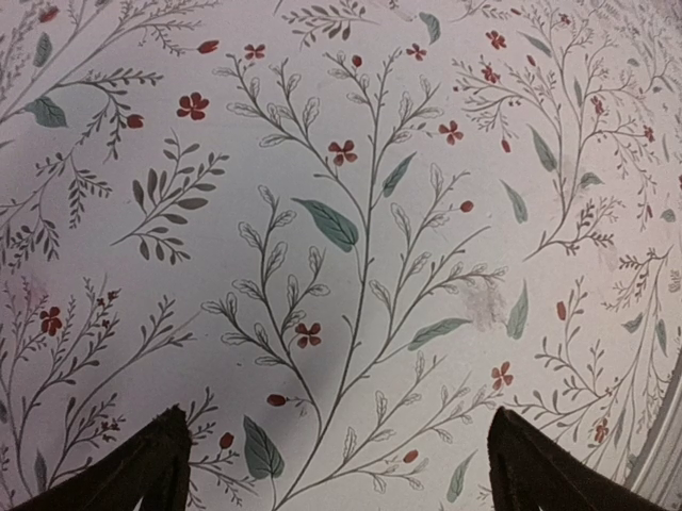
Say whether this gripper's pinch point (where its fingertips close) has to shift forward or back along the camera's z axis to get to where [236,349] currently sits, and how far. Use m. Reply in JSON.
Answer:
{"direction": "forward", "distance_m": 0.057}

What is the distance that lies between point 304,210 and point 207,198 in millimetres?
45

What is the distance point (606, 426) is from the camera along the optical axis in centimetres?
17.7

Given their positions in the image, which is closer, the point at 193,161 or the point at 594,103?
the point at 193,161

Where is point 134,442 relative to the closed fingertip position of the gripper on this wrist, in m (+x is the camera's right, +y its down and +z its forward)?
(-0.049, -0.006, -0.024)

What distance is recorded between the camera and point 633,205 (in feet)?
0.673

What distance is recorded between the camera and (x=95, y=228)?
0.146 meters

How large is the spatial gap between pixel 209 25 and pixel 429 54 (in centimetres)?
13.0

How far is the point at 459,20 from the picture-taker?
20.0 centimetres

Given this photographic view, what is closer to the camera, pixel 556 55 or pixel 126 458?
pixel 126 458

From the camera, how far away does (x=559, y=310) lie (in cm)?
18.1

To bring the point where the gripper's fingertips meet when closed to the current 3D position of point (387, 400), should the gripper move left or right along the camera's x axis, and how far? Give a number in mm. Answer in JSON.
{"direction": "right", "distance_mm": 22}

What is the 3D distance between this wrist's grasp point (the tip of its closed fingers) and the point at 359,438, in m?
0.070

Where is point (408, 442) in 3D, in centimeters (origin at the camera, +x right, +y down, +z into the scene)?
(3.4, 9.2, 15.7)

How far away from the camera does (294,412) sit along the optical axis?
0.494ft

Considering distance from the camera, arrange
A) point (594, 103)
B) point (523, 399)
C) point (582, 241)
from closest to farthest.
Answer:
point (523, 399)
point (582, 241)
point (594, 103)

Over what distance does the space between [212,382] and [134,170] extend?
106 mm

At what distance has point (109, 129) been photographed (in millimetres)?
153

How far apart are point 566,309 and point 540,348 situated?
0.029 meters

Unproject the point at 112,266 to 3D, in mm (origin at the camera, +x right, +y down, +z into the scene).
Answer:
(-104, 7, 146)

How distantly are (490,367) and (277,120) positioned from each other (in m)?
0.164

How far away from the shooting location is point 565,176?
0.195 m

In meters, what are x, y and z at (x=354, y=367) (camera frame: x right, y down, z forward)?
(0.007, 0.053, 0.158)

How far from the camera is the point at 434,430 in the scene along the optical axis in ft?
0.523

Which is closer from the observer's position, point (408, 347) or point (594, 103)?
point (408, 347)

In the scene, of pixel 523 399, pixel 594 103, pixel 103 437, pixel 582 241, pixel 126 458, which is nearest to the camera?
pixel 126 458

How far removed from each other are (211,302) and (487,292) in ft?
0.438
